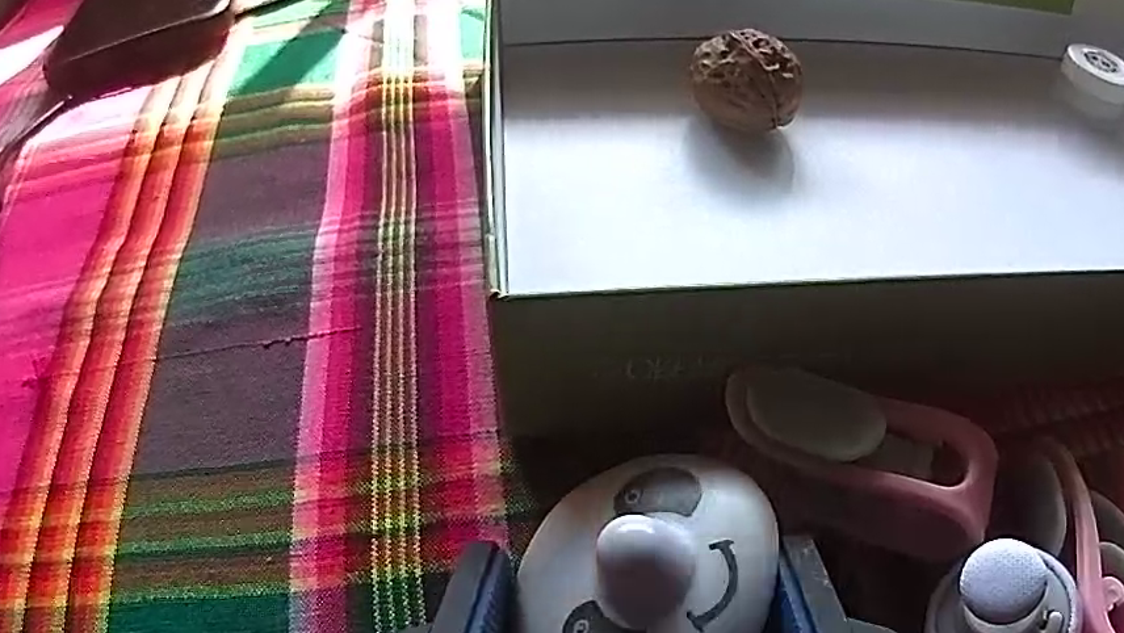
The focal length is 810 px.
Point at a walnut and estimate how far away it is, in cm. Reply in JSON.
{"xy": [747, 80], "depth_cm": 19.4}
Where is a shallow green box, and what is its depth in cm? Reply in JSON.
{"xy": [898, 330], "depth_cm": 13.6}
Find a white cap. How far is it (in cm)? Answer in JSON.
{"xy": [1098, 76], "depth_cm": 21.7}
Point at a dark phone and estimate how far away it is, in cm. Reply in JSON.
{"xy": [150, 8], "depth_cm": 24.1}
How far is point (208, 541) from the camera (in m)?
0.129
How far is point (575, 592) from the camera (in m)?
0.109
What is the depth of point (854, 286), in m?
0.126
